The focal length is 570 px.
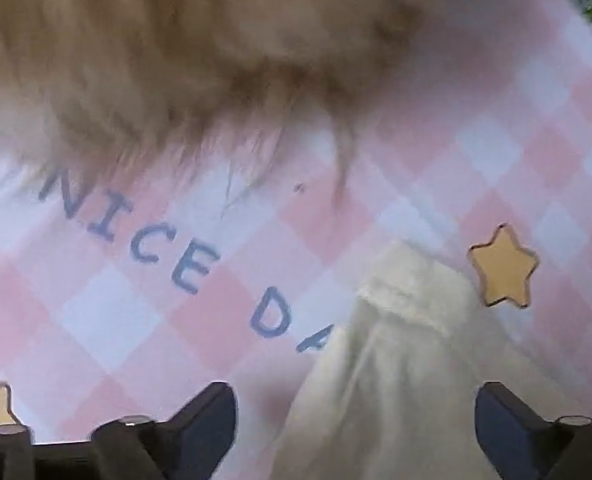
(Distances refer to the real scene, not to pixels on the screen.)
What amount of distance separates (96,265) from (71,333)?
2.3cm

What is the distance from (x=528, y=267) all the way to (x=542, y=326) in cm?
2.5

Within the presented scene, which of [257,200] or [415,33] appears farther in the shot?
[415,33]

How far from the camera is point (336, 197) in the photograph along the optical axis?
0.206 m

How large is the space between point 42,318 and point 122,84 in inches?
2.98

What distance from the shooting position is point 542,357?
0.220 m

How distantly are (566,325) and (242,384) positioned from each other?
141mm

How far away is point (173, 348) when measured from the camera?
17.9cm

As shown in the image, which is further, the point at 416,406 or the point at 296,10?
the point at 416,406

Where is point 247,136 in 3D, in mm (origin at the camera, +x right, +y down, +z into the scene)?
(-17, -36, 200)

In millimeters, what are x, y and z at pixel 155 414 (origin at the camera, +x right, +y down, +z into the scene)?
(-45, 54, 173)

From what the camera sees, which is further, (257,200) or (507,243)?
(507,243)

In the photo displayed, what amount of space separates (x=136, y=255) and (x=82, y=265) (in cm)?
1.8

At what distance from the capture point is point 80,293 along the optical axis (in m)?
0.173

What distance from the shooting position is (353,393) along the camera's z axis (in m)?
0.191

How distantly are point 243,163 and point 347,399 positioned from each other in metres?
0.088

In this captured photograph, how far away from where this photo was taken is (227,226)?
0.192 metres

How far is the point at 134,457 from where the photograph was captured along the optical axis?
3.23 inches

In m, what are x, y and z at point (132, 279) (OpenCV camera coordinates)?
(-0.052, 0.012, 0.180)

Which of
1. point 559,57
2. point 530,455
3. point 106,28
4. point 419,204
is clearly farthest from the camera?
point 559,57

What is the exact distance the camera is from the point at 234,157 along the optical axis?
19.7 cm

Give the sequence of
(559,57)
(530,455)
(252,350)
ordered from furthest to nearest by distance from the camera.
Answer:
(559,57) → (252,350) → (530,455)

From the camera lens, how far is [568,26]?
0.874 feet
